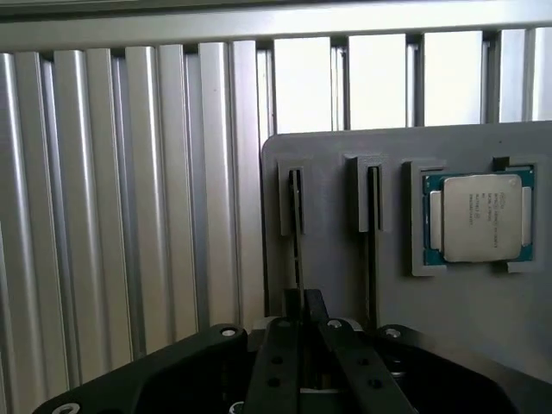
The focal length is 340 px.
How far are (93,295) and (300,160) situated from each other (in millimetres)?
144

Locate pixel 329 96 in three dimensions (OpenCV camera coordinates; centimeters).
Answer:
(2.9, -6.2, 18.2)

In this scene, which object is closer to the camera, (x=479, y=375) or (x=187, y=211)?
(x=479, y=375)

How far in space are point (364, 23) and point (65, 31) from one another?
163mm

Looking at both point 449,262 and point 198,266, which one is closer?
point 449,262

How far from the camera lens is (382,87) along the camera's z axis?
181mm

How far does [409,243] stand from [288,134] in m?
0.09

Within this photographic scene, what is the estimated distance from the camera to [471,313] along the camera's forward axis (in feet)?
0.59

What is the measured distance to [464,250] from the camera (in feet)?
0.54

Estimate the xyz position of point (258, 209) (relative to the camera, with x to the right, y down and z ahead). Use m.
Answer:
(-0.009, -0.001, 0.187)

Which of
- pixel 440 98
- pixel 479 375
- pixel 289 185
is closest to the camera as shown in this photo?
pixel 479 375

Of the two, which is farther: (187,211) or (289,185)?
(187,211)

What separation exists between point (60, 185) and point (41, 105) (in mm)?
46

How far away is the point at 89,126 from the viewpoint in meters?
0.19

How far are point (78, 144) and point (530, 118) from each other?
248mm

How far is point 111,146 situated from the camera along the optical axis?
0.621 ft

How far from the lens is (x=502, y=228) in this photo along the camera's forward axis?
163 mm

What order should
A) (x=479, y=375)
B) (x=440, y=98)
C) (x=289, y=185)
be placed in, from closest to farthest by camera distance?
(x=479, y=375), (x=289, y=185), (x=440, y=98)

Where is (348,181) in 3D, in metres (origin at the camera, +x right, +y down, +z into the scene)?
(0.039, -0.015, 0.178)

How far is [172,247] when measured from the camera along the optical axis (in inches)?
7.56

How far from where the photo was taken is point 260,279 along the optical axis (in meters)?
0.19

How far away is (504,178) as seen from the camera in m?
0.16

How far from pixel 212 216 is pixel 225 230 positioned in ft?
0.04
